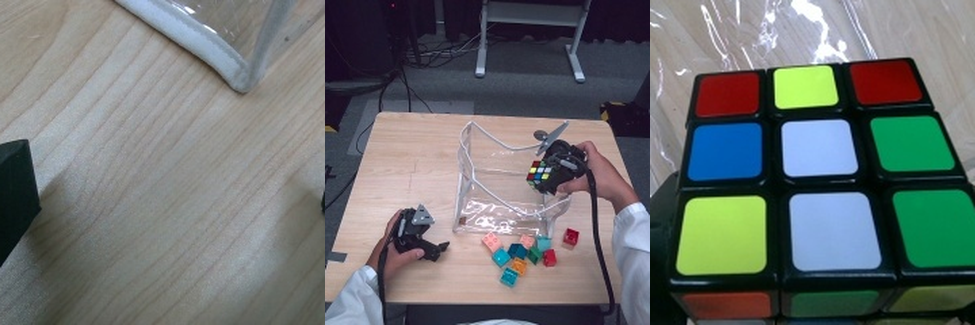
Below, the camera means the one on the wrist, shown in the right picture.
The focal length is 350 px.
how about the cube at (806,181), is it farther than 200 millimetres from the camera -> No.
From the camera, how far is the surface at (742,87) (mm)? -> 89 millimetres.
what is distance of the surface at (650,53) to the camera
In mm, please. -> 228 millimetres.
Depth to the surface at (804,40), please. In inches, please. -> 9.9 inches.
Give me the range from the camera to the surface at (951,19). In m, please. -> 0.279 metres.
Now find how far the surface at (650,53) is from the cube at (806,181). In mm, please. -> 205 millimetres.
